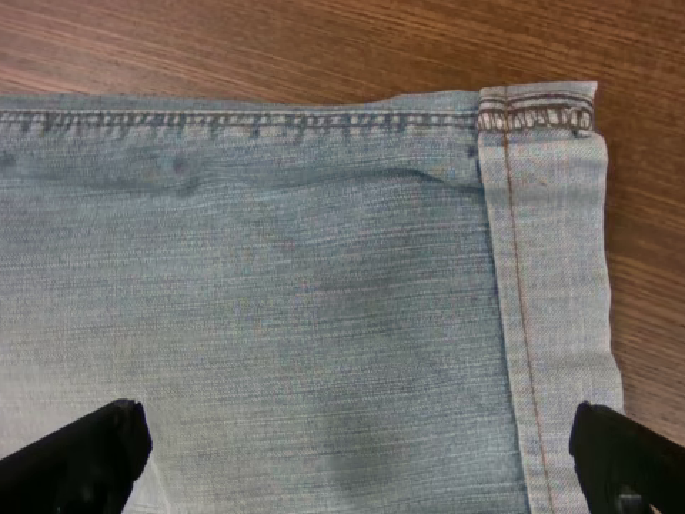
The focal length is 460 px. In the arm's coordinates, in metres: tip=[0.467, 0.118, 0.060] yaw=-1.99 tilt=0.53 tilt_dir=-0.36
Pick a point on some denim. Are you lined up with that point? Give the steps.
Denim: pixel (308, 273)
Going straight down, the gripper lands at: (367, 374)
Offset right in the image ~ -0.022 m
Offset up in the image ~ 0.036 m
Image right, in the arm's axes = (cos(yaw), sin(yaw)) = (cos(-1.99), sin(-1.99)) = (-0.407, -0.913)
Image up, in the arm's axes = (-sin(yaw), cos(yaw)) = (0.913, -0.407)
Move = offset right * image right + offset up * image up = -0.022 * (-0.407, -0.913) + 0.036 * (0.913, -0.407) = (0.042, 0.005) m
Target = tip + move = (0.467, 0.118) + (0.042, 0.005) = (0.509, 0.123) m
Distance to move = sqrt(0.042**2 + 0.005**2) = 0.042 m
Lined up (within 0.02 m)? 0.042 >= 0.02, so no
